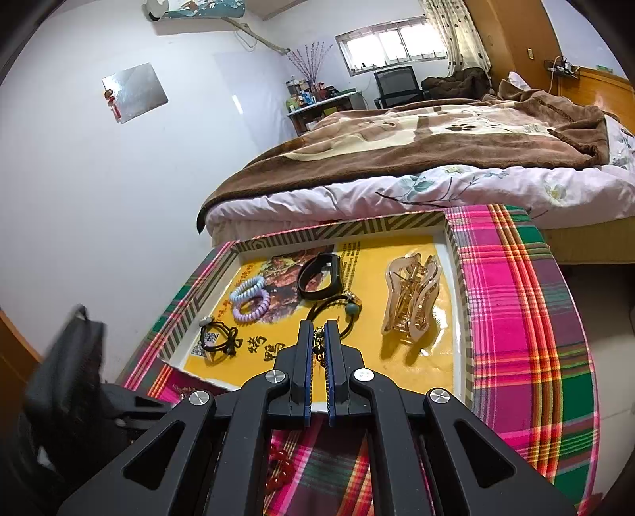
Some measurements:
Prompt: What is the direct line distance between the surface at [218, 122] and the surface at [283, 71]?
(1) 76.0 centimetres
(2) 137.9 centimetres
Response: 2

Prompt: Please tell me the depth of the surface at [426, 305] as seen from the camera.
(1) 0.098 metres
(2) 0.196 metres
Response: 2

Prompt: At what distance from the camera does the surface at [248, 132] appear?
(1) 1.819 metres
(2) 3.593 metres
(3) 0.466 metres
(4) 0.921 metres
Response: 1

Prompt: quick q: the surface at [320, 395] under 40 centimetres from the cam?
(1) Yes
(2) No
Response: 1

